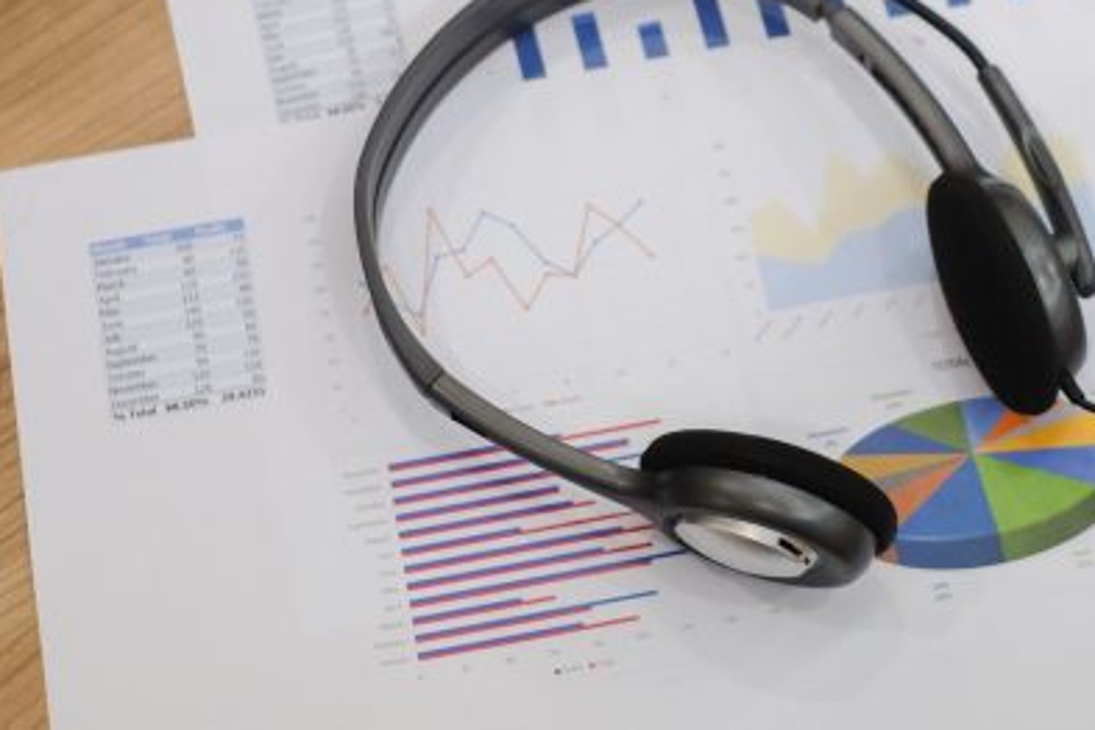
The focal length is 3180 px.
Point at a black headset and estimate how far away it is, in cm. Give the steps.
Pixel: (968, 249)
Edges: (433, 43), (1040, 410)
Size in the image = √((1040 − 433)² + (410 − 43)²) = 709 px
Real size ≈ 16.1 cm
Distance from the camera = focal length × real size ÷ size in the image = 3180 × 16.1 ÷ 709 = 72.2 cm
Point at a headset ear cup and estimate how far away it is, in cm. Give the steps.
Pixel: (781, 472)
Edges: (661, 436), (895, 508)
Size in the image = √((895 − 661)² + (508 − 436)²) = 245 px
Real size ≈ 5.4 cm
Distance from the camera = focal length × real size ÷ size in the image = 3180 × 5.4 ÷ 245 = 70.1 cm
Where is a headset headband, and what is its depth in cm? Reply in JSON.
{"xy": [511, 20], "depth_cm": 76.7}
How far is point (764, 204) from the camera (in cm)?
75.9
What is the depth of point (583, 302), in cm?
75.1
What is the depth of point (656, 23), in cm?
77.6
